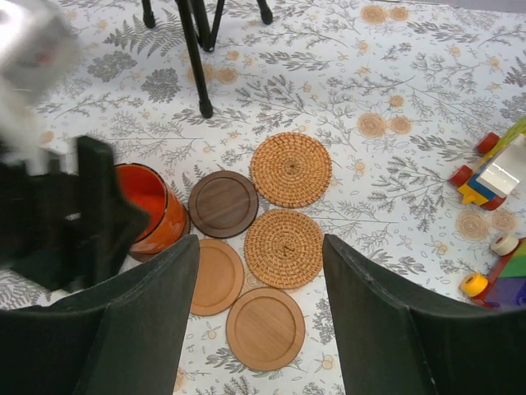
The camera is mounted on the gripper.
Q: If the orange cup were removed, would the number of items to the right of the gripper, from the camera's view, go down?
A: no
Q: With a left-right mirroring error, which side of the gripper would the orange cup show up on in the camera image, right or left?
A: right
